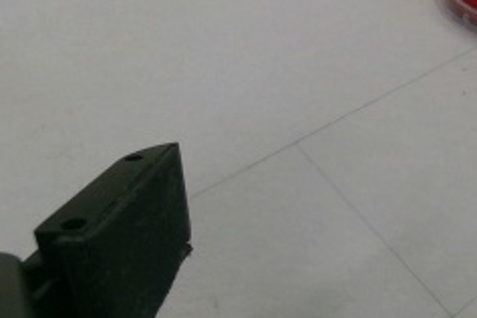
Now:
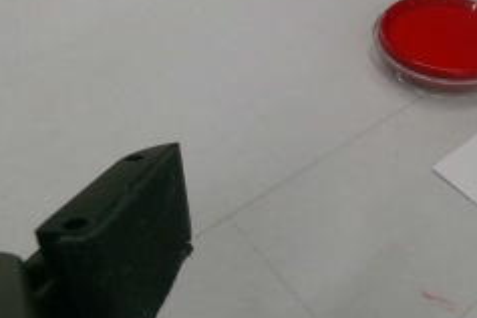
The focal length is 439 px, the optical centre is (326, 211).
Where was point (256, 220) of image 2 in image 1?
[323, 147]
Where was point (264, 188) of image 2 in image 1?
[330, 118]
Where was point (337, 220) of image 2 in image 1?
[404, 152]
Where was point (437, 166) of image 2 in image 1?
out of view
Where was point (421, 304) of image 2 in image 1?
out of view
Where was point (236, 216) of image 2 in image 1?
[303, 142]
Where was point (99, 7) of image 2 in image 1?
out of view
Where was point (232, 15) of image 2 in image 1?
out of view
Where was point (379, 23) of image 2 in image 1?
out of view
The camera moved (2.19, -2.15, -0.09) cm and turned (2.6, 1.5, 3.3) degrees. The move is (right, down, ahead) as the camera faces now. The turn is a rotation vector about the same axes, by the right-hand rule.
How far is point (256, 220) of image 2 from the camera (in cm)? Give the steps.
In image 1: (323, 147)
Lens distortion: small
Without the rotation = (323, 147) rotated by (-2.6, -1.5, -3.3) degrees = (308, 168)
Disparity in x = 308 − 256 = 52 px
Pixels from centre = 308 − 326 = -18 px
Depth = (focal length × move right − pixels from centre × move ahead) ÷ disparity = (439 × 2.19 − (-18) × (-0.09)) ÷ 52 = (961.41 − 1.62) ÷ 52 = 959.79 ÷ 52 = 18.5 cm
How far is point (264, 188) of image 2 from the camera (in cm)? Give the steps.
In image 1: (330, 118)
Lens distortion: small
Without the rotation = (330, 118) rotated by (-2.6, -1.5, -3.3) degrees = (314, 139)
Disparity in x = 314 − 264 = 50 px
Pixels from centre = 314 − 326 = -12 px
Depth = (focal length × move right − pixels from centre × move ahead) ÷ disparity = (439 × 2.19 − (-12) × (-0.09)) ÷ 50 = (961.41 − 1.08) ÷ 50 = 960.33 ÷ 50 = 19.2 cm
